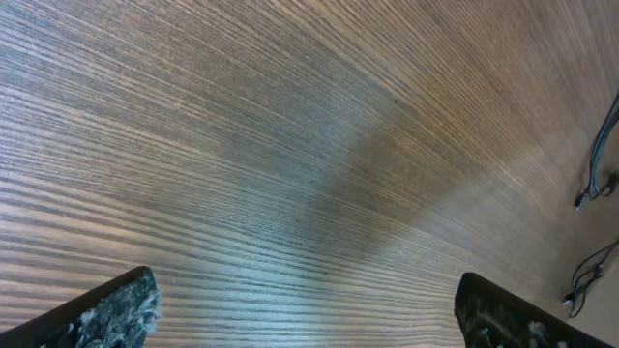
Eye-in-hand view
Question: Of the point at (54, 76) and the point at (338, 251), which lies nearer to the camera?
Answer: The point at (54, 76)

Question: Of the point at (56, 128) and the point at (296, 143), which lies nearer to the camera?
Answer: The point at (56, 128)

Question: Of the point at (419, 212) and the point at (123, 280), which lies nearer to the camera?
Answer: The point at (123, 280)

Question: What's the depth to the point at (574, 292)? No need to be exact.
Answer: 0.64 m

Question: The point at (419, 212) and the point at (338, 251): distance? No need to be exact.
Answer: 0.08 m

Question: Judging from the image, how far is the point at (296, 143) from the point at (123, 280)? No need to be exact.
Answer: 0.12 m

